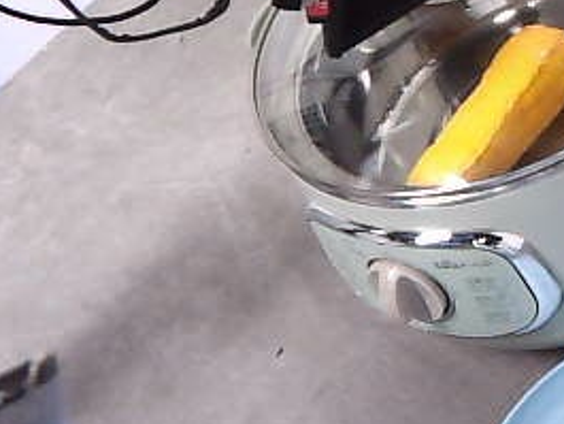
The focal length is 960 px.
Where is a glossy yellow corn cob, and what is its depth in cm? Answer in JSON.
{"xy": [526, 86], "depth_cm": 47.0}
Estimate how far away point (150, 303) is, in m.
0.614
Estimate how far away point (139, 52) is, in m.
0.816
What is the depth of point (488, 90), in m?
0.478
